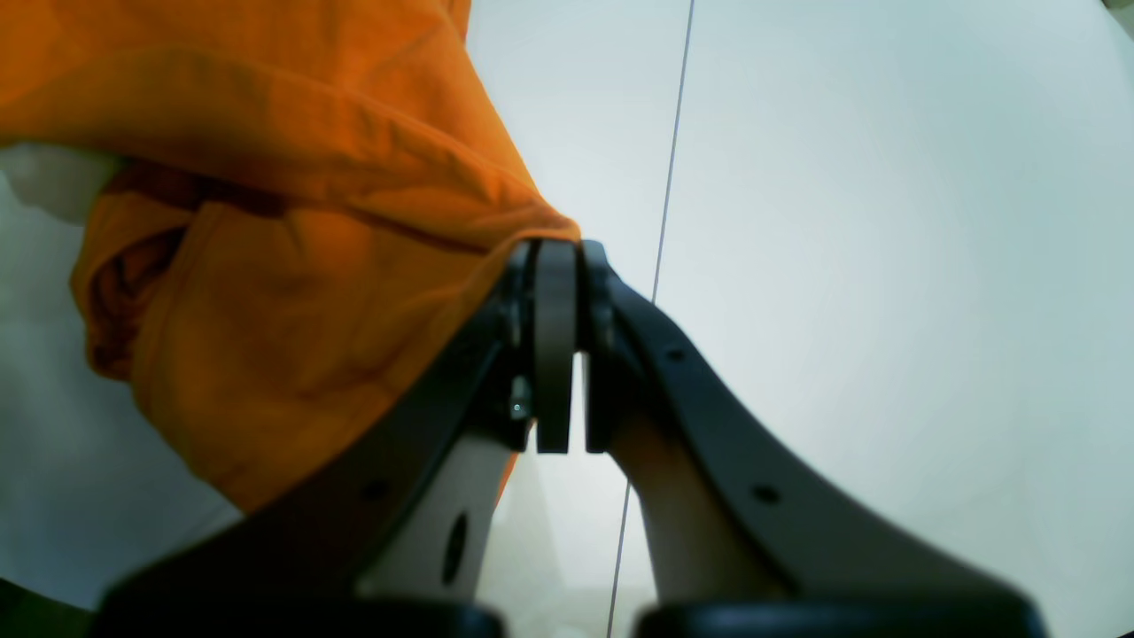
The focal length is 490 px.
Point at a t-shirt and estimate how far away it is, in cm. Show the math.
Location: (267, 267)
Edges: (71, 282), (482, 84)
Size in pixels = √((482 − 71)² + (282 − 84)²) = 456 px
True size ≈ 16.4 cm
Depth = focal length × true size / size in pixels = 490 × 16.4 / 456 = 17.6 cm
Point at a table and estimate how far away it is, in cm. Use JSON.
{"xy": [885, 267], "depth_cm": 26.2}
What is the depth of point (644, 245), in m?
0.24
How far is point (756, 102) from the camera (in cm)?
25.4
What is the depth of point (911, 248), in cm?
26.6
